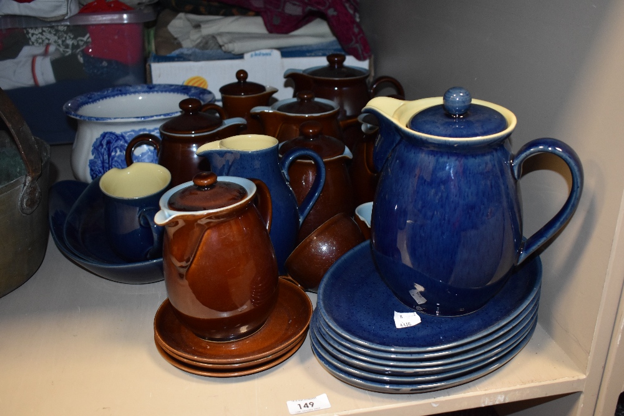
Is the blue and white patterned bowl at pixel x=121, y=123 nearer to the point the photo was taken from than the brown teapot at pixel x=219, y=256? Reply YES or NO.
NO
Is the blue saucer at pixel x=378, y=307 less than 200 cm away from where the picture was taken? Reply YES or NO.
YES
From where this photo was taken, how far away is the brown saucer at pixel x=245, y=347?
Depth: 85.2 cm.
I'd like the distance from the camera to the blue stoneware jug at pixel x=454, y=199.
Close to 76.2 cm.
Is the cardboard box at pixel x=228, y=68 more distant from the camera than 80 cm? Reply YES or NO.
YES
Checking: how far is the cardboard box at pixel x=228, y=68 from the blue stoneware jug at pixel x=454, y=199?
It's about 80.8 cm.
